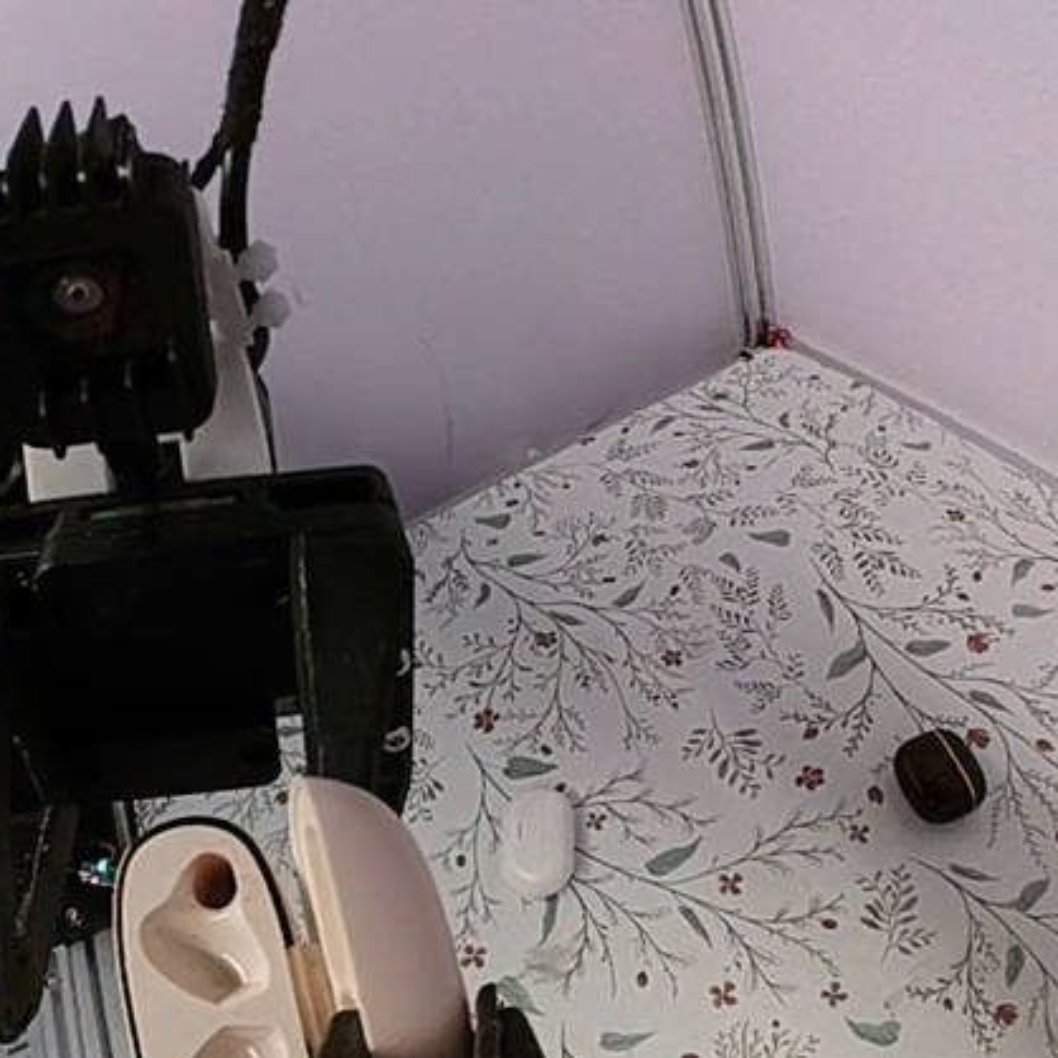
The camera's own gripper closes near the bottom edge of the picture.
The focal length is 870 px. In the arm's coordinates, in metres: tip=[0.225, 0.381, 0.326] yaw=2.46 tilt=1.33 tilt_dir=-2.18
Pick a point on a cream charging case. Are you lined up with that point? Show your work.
Cream charging case: pixel (231, 993)
Going straight down, the gripper lands at: (430, 1044)
Gap right in the image ~ -0.024 m
Gap up in the image ~ 0.006 m
Image right, in the arm's axes = (cos(yaw), sin(yaw)) = (cos(2.46), sin(2.46)) = (-0.777, 0.630)
Image up, in the arm's axes = (-sin(yaw), cos(yaw)) = (-0.630, -0.777)
Move = gap right * image right + gap up * image up = -0.024 * (-0.777, 0.630) + 0.006 * (-0.630, -0.777) = (0.015, -0.020) m
Target = tip + move = (0.225, 0.381) + (0.015, -0.020) = (0.240, 0.361) m
Length of the move = sqrt(0.015**2 + (-0.020)**2) = 0.025 m
Lined up (within 0.02 m)? 0.025 >= 0.02, so no
